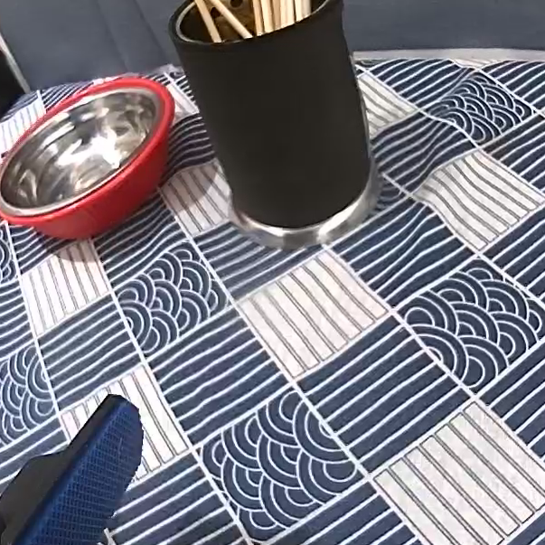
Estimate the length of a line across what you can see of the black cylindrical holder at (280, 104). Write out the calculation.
Actual size ≈ 9.9 cm
Edges: (207, 134), (359, 94)
Size in the image = √((359 − 207)² + (134 − 94)²) = 157 px
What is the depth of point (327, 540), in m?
0.27
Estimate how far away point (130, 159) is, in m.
0.39
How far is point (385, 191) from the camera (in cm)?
42.0
